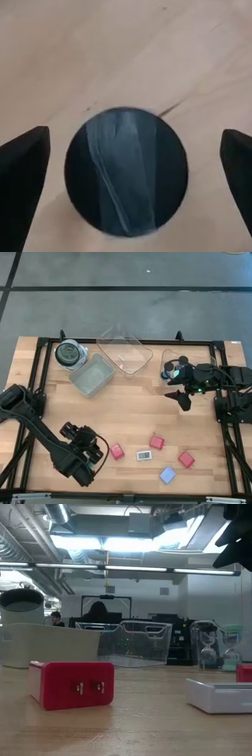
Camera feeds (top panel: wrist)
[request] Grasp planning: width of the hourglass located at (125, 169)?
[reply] 45mm.
